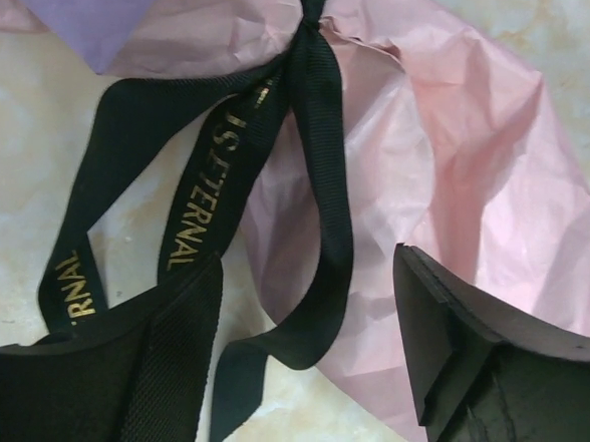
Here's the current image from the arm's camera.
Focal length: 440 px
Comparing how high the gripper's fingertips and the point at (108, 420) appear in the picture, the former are higher.
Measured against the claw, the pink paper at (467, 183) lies right.
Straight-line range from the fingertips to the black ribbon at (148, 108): 0.07 m.
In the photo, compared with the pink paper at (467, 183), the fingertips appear lower.
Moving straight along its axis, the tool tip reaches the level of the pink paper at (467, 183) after 0.04 m.
